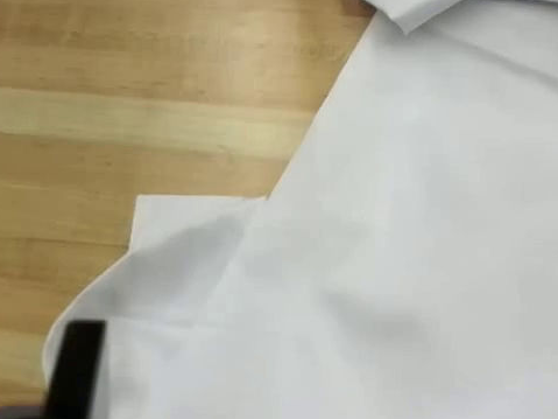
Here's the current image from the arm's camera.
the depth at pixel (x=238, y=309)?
16 in
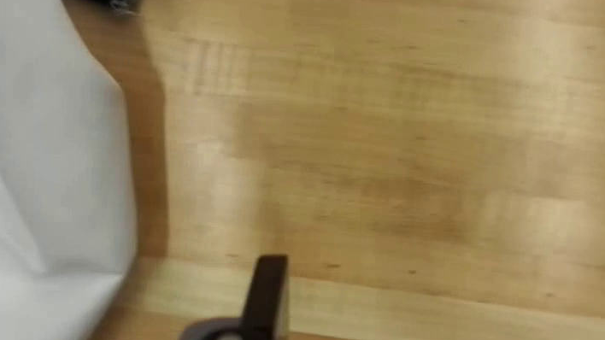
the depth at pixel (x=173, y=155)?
12 in
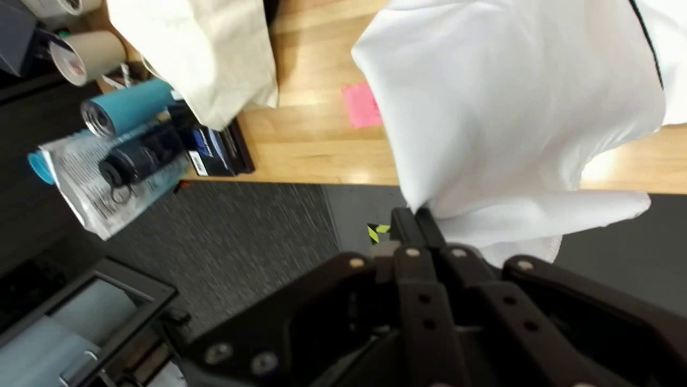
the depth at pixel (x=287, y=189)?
82 in
